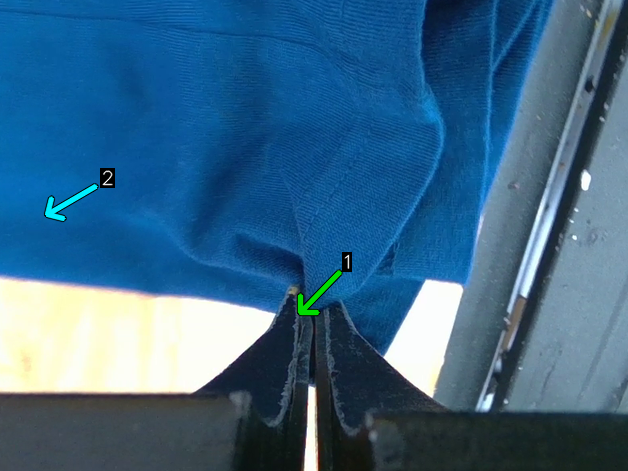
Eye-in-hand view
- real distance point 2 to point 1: 10.6 centimeters
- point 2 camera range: 17.6 centimeters
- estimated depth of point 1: 12.2 centimeters
